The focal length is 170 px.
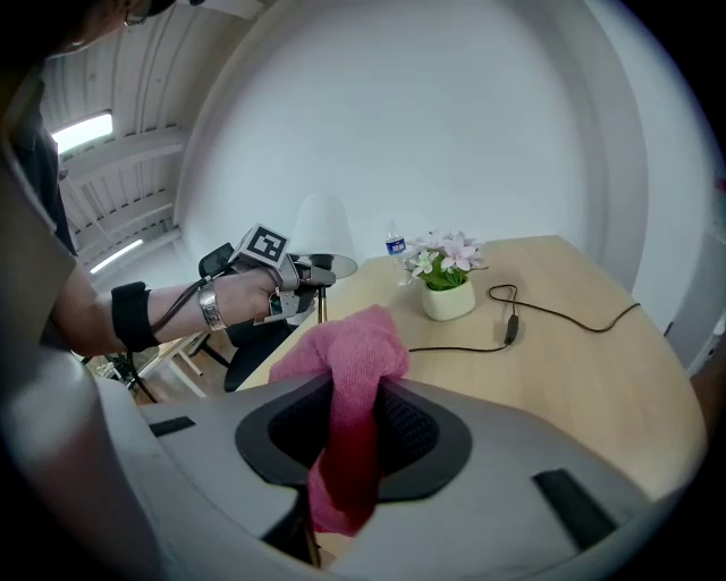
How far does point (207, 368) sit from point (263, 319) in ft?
9.029

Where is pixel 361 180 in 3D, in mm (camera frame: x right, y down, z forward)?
(13, -560, 805)

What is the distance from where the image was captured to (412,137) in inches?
23.44

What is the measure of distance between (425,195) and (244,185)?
145.4 cm

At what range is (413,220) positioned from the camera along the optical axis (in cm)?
79.9

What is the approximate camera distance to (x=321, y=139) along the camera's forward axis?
0.753 m

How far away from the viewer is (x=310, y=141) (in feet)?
2.566

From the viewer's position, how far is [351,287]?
743mm

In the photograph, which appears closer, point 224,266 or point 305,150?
point 305,150

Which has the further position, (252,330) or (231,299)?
(252,330)

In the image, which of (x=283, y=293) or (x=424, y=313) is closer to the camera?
(x=283, y=293)

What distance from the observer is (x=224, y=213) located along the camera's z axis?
1.519 m

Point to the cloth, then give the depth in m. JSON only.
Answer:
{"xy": [346, 368], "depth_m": 0.092}

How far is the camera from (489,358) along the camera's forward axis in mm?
255

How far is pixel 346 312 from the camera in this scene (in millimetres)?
573

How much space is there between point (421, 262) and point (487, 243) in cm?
58.4

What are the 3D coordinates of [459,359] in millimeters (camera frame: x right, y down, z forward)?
(191, 134, 281)

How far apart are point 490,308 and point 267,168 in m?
1.490
